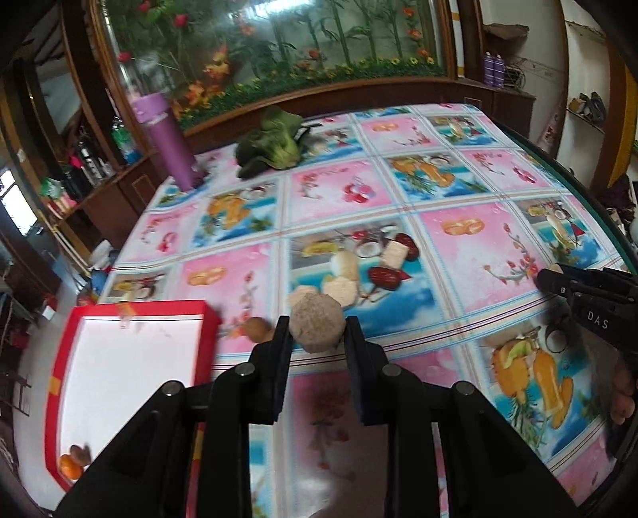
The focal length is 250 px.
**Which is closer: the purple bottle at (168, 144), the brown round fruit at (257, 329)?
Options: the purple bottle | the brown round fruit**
the brown round fruit

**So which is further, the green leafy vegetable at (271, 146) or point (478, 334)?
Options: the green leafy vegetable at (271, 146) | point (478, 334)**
the green leafy vegetable at (271, 146)

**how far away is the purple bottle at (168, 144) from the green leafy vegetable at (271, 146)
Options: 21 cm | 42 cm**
21 cm

